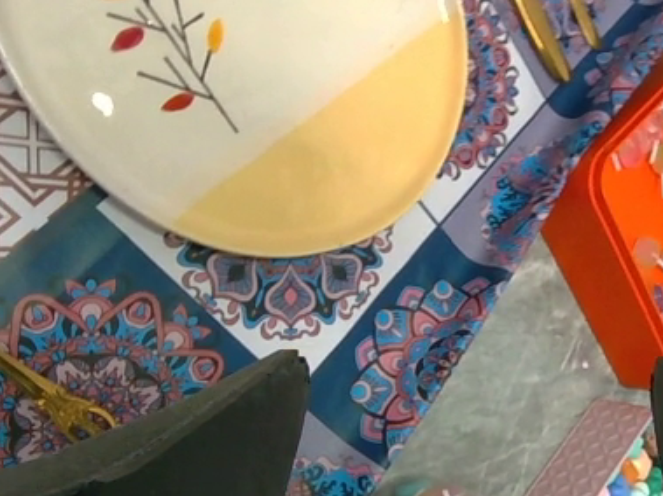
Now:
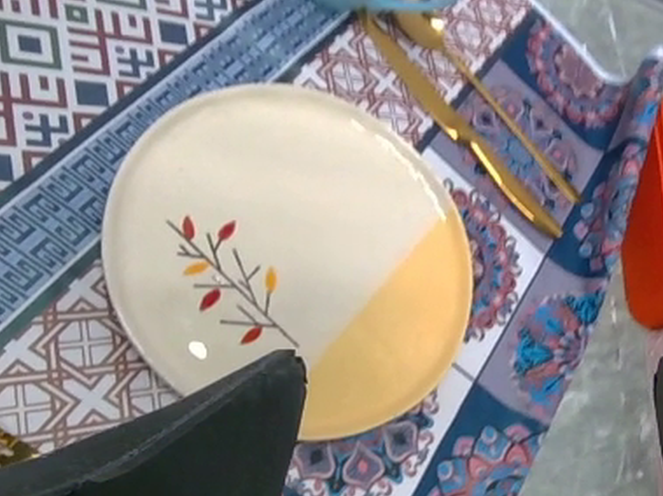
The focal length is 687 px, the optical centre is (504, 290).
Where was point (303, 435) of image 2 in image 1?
[225, 244]
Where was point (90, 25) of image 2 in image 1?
out of view
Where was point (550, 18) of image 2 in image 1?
out of view
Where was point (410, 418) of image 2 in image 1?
[356, 251]
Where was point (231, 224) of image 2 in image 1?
out of view
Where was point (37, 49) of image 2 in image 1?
out of view
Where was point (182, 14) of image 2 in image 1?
out of view
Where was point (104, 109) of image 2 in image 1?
out of view
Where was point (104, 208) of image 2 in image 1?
out of view
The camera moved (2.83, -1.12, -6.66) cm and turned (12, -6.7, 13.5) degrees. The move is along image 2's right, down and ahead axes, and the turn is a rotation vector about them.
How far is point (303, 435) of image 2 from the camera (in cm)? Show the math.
In image 1: (225, 244)
Lens distortion: small
With the camera's turn undone = (225, 244) rotated by (-12, 6.7, -13.5) degrees = (324, 442)
Disparity in x = 324 - 303 = 21 px
Pixels from centre = 324 - 504 = -180 px
Depth = (focal length × move right - pixels from centre × move ahead) / disparity = (687 × 2.83 - (-180) × (-6.66)) / 21 = (1944.21 - 1198.8) / 21 = 745.41 / 21 = 35.5 cm
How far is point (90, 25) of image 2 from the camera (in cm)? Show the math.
In image 1: out of view, so can't triangulate
Depth ≈ 36.3 cm
